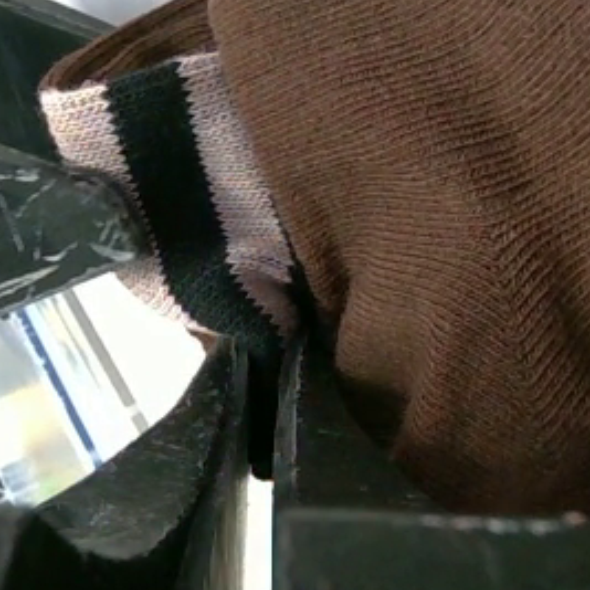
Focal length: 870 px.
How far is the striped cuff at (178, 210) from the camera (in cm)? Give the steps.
Physical size: about 4.2 cm
Edges: (127, 76), (225, 334)
Size in pixels = sqrt((225 - 127)^2 + (334 - 76)^2) = 276 px
Depth = focal length * physical size / size in pixels = 870 * 4.2 / 276 = 13.2 cm
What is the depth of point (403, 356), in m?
0.111
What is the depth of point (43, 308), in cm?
36.6
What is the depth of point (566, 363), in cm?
9.0
